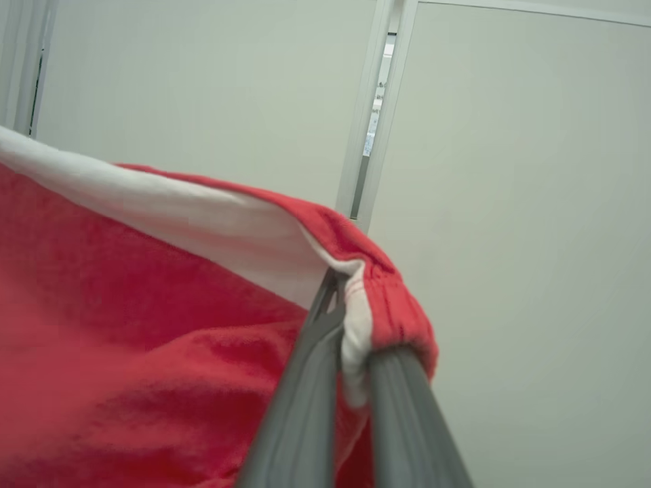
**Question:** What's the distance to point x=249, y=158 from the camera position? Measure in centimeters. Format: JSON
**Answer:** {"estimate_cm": 80.6}

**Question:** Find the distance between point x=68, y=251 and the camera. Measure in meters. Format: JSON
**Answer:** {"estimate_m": 0.163}

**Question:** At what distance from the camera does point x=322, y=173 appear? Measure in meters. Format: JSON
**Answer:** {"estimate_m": 0.760}

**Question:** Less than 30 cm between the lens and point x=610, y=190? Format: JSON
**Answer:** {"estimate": false}

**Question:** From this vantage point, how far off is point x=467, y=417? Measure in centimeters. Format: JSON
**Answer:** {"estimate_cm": 68.7}

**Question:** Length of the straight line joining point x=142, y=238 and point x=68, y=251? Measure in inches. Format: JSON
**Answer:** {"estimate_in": 1.8}

